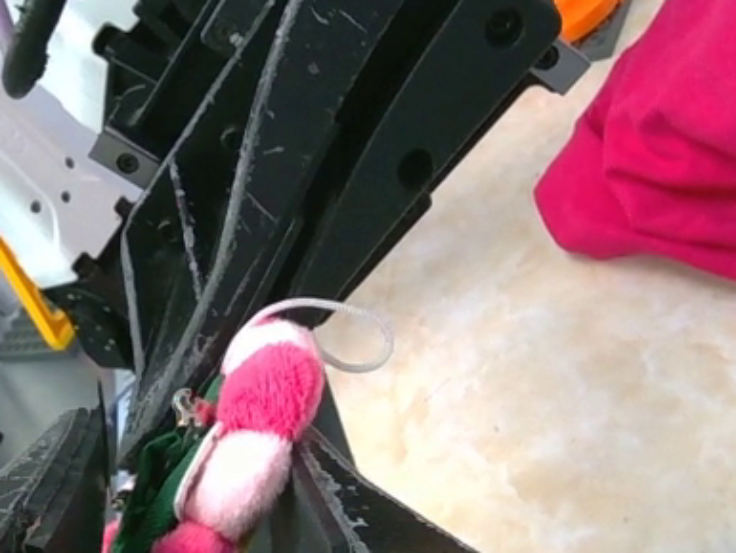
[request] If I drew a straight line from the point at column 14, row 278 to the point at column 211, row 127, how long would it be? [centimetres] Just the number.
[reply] 53.6
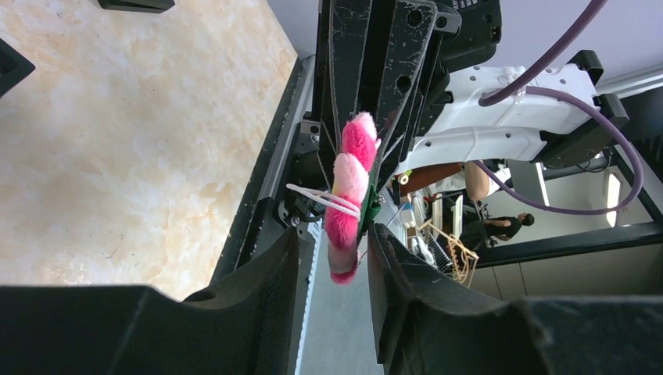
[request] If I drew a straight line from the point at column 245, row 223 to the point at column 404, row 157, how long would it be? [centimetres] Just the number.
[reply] 23.4
